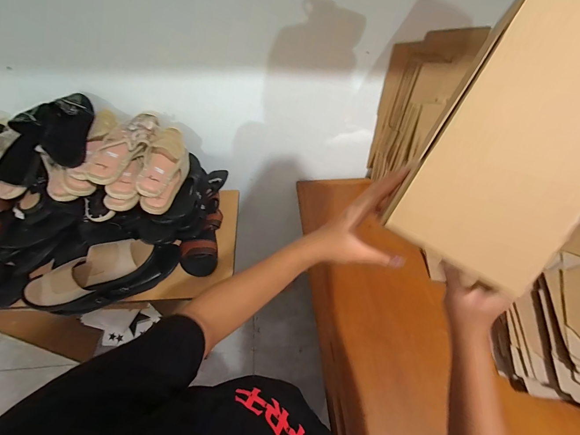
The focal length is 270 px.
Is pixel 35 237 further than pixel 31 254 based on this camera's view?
No

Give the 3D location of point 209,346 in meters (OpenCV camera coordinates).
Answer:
(-0.110, 0.176, 0.369)

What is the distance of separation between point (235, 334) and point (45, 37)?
129.7 cm

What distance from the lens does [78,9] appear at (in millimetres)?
730

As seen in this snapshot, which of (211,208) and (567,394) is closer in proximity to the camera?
(567,394)

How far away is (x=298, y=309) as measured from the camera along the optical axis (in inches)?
56.10

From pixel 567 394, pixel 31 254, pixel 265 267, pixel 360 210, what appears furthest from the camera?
pixel 31 254

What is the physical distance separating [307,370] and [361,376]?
795mm

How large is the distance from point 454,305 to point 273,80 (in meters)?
0.684

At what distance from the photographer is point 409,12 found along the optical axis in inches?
24.47

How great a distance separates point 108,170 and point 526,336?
0.986m

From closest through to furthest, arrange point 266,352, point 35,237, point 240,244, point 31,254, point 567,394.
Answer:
point 567,394 < point 35,237 < point 31,254 < point 240,244 < point 266,352

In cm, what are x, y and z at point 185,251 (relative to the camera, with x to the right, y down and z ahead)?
(-29.4, 9.6, 75.8)

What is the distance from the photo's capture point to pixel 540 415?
553 millimetres

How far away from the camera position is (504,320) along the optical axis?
622 millimetres

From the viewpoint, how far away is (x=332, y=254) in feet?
1.078

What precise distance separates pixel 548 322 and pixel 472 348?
17.88 inches

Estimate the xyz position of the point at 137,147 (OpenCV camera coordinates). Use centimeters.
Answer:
(-37.1, -17.0, 65.9)

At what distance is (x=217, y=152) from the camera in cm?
87.9

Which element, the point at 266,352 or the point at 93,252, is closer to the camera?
the point at 93,252

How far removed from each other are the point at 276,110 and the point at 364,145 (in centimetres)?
31.7

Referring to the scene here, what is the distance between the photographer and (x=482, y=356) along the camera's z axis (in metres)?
0.301

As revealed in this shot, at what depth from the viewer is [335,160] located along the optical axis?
0.958 metres
